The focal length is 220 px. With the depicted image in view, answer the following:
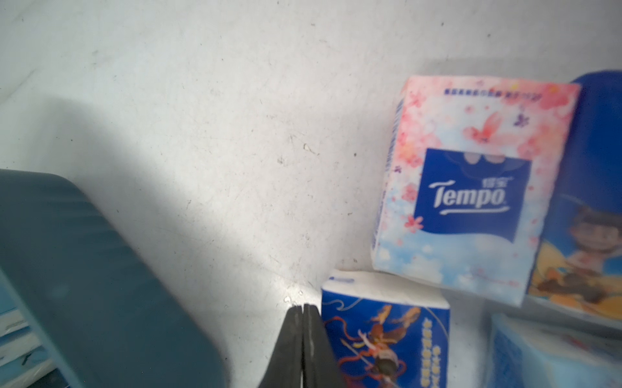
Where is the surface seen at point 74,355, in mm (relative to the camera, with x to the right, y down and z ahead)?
(-94, 62, 89)

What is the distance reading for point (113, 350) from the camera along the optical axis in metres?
0.098

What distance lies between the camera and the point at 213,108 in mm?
134

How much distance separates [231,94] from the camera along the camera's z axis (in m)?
0.130

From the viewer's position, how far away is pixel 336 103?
0.377 feet

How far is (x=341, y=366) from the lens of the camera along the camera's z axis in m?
0.084

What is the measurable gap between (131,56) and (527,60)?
22.5cm

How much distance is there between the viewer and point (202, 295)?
0.144 meters

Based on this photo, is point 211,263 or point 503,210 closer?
point 503,210

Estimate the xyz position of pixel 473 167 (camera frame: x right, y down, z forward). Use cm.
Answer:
(6.1, -0.9, 7.8)

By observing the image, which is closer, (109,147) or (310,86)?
(310,86)

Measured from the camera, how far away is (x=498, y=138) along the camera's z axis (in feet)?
0.250

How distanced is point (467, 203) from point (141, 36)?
0.684 feet

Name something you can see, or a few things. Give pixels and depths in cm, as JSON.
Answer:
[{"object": "box", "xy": [84, 268], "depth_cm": 11.6}, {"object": "pink-white pack", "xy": [471, 188], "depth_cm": 7.9}, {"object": "blue pack", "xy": [384, 335], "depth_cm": 8.2}]

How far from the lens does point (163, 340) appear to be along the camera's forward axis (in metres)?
0.117

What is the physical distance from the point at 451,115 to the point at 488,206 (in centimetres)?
3.3

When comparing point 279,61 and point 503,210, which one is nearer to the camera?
point 503,210

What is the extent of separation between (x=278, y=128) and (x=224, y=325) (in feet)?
0.399
